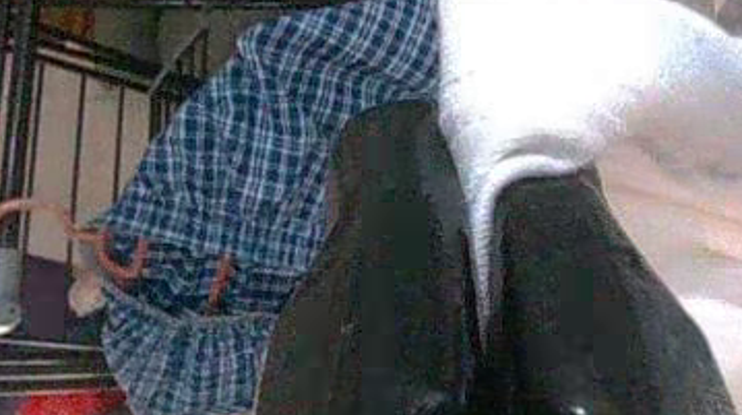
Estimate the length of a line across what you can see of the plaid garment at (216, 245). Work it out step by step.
True size ~ 38.9 cm
Edges: (128, 397), (358, 3)
Size in the image = sqrt((358 - 128)**2 + (397 - 3)**2) = 456 px
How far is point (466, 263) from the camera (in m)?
0.067
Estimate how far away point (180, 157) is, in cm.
64.3
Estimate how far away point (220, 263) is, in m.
0.673
